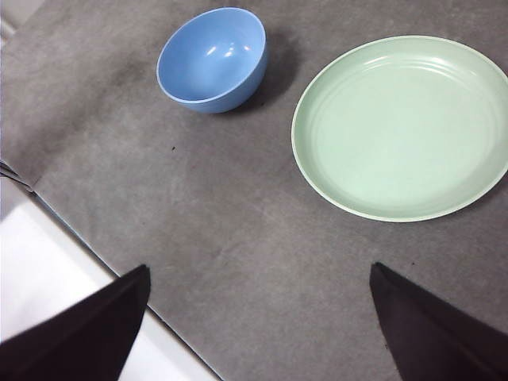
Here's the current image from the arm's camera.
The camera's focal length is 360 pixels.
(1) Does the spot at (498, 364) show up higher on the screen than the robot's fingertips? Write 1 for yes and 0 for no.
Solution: 0
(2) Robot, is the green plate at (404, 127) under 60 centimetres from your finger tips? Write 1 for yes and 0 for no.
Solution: 1
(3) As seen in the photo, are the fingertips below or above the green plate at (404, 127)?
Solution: below
